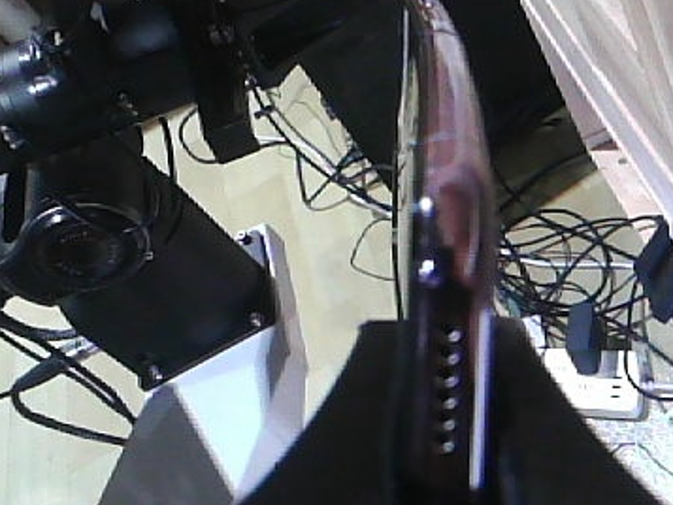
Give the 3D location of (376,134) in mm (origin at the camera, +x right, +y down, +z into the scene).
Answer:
(63, -189, 1487)

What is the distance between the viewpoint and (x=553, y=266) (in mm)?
1417

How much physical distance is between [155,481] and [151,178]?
0.187 metres

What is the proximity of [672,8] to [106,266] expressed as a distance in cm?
31.5

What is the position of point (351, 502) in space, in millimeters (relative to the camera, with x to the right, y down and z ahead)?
(1, 20, 78)

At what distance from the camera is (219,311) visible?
0.526 metres

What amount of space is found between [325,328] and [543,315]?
0.392 meters

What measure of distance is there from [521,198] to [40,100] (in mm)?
1173

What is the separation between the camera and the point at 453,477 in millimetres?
90

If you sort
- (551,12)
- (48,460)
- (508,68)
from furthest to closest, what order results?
(48,460) > (508,68) > (551,12)

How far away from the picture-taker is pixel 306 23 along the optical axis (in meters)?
0.451

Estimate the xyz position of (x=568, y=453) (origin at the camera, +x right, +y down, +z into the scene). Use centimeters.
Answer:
(2.1, 1.8, 8.4)

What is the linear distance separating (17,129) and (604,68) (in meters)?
0.474

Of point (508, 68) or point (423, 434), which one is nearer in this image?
point (423, 434)

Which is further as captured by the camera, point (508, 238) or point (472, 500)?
point (508, 238)

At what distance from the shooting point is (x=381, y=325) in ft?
0.376

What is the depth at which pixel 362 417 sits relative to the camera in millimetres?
93

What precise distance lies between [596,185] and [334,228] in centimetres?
49.0

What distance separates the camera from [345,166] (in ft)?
5.837

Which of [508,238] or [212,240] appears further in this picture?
[508,238]

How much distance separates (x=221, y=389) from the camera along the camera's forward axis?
563 millimetres

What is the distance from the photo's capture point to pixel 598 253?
54.67 inches

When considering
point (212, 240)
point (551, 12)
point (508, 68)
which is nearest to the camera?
point (212, 240)
